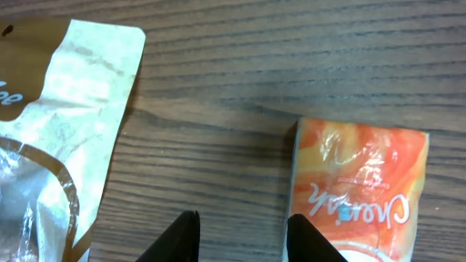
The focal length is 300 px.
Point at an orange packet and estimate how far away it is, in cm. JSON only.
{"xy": [360, 161], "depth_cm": 11.8}
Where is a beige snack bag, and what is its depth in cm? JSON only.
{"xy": [46, 67], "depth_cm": 15.2}
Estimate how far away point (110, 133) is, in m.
0.154
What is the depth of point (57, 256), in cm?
14.9
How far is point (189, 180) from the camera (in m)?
0.156
